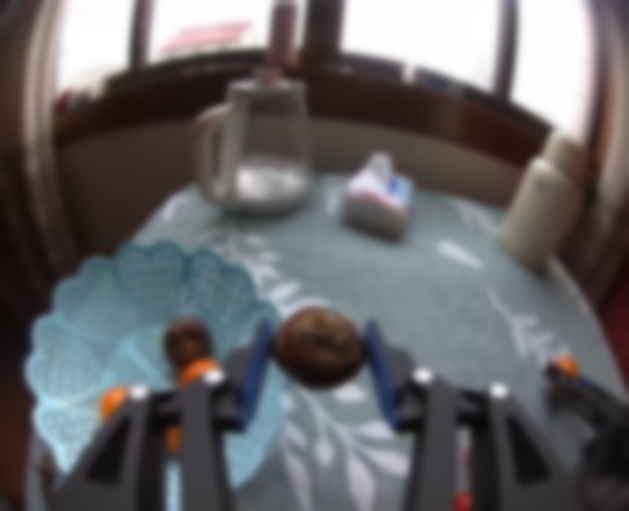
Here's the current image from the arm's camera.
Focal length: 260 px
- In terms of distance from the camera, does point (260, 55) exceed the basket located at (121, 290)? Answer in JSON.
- {"value": true}
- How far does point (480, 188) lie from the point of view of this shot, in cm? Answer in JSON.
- {"value_cm": 56.8}
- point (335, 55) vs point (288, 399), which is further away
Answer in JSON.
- {"value": "point (335, 55)"}
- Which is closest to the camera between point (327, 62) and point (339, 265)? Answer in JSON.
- {"value": "point (339, 265)"}
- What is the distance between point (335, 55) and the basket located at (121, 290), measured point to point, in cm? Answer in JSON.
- {"value_cm": 67.5}
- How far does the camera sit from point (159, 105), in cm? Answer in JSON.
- {"value_cm": 45.8}
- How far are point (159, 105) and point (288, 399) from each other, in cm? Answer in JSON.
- {"value_cm": 64.8}
